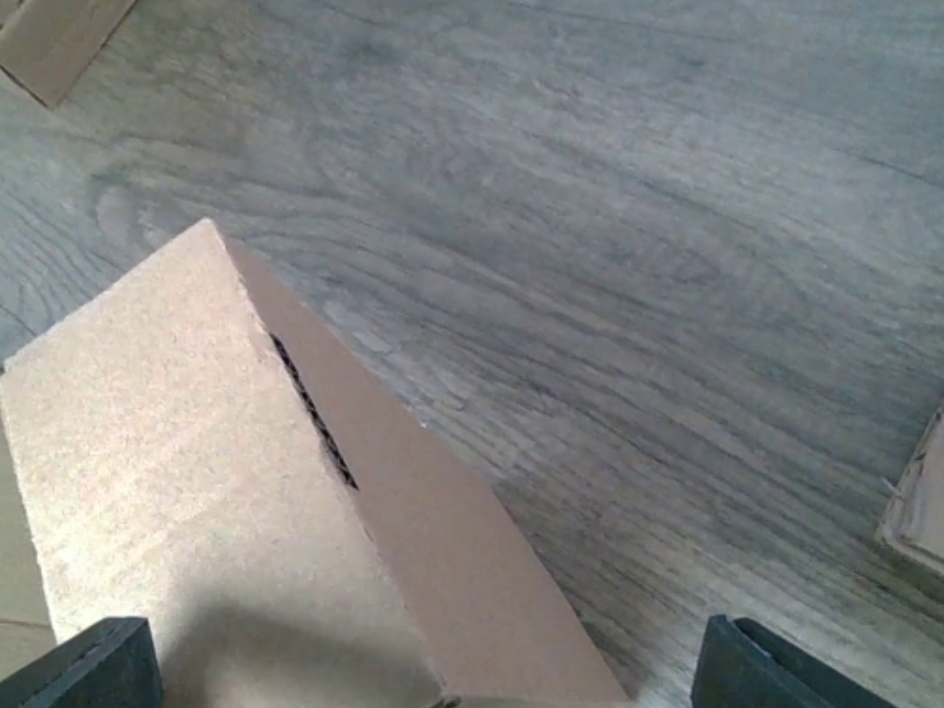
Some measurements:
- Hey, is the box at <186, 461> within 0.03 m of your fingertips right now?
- No
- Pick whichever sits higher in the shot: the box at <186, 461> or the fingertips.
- The box at <186, 461>
